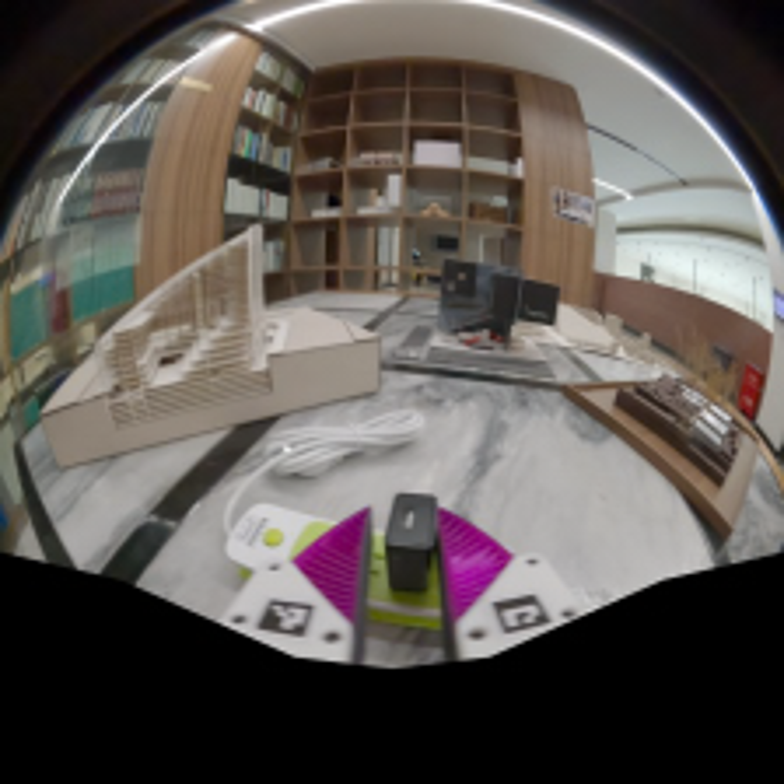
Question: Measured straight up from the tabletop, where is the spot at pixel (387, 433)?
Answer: Its height is 2.5 cm.

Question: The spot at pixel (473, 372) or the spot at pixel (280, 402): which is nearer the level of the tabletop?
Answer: It's the spot at pixel (473, 372).

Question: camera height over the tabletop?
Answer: The camera is at 20.5 cm.

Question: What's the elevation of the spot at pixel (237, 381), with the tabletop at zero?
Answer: Its height is 6.3 cm.

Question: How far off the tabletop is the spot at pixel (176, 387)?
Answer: It's 7.4 cm up.

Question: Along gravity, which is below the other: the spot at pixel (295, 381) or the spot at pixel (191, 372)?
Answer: The spot at pixel (295, 381) is lower.

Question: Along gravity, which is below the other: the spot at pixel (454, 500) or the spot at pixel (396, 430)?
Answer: The spot at pixel (454, 500) is lower.

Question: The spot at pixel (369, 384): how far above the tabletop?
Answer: It's 2.0 cm up.

